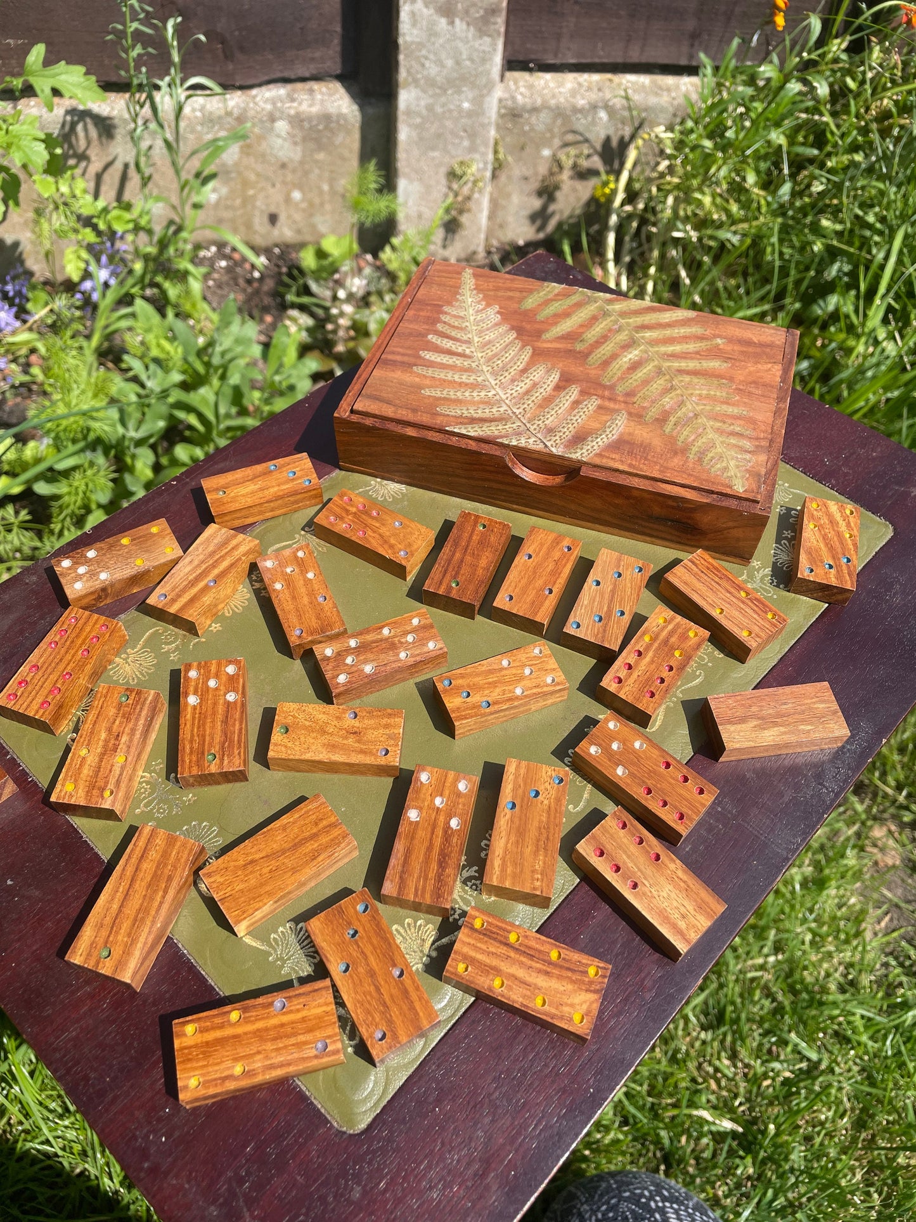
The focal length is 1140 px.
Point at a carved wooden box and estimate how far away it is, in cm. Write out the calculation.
Position in the image: (577, 406)
Opposite edges: (361, 369), (782, 442)
Size in the image = √((782 - 361)² + (442 - 369)²) = 427 px
Actual size ≈ 16.4 cm
Depth = focal length × actual size / size in the image = 1140 × 16.4 / 427 = 43.8 cm
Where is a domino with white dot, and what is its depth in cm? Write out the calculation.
Position in the image: (430, 841)
Opposite edges: (413, 910), (449, 771)
Size in the image = √((449 - 413)² + (910 - 771)²) = 144 px
Actual size ≈ 4.5 cm
Depth = focal length × actual size / size in the image = 1140 × 4.5 / 144 = 35.6 cm
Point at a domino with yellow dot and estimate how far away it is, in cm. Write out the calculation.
Position in the image: (255, 1042)
Opposite edges: (175, 1068), (336, 1016)
Size in the image = √((336 - 175)² + (1068 - 1016)²) = 169 px
Actual size ≈ 4.8 cm
Depth = focal length × actual size / size in the image = 1140 × 4.8 / 169 = 32.4 cm
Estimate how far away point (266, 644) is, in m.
0.407
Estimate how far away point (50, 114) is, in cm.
59.7
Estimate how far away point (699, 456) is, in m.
0.416
